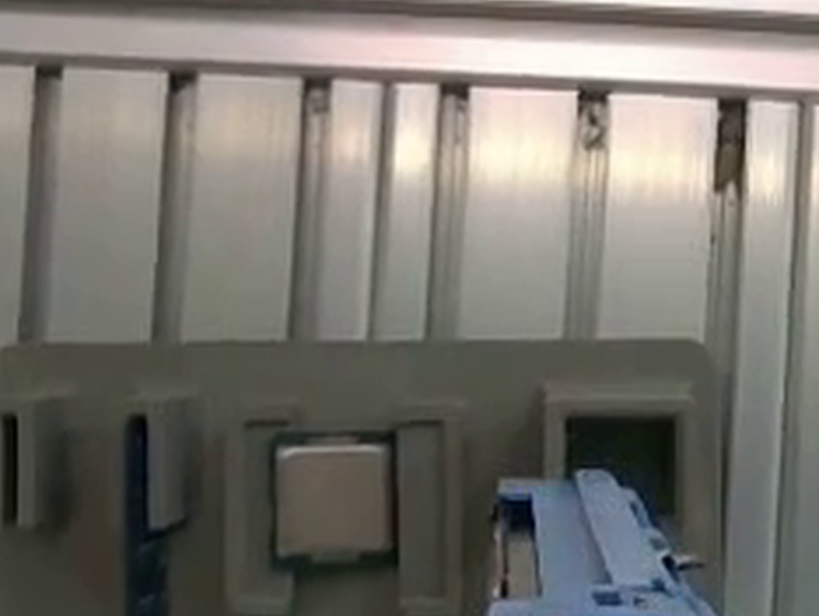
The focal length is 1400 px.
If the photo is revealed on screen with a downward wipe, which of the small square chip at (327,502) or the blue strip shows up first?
the small square chip
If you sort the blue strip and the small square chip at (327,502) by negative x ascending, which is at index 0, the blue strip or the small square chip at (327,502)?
the small square chip
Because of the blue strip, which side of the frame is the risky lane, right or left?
left
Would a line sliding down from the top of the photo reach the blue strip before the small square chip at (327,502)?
no
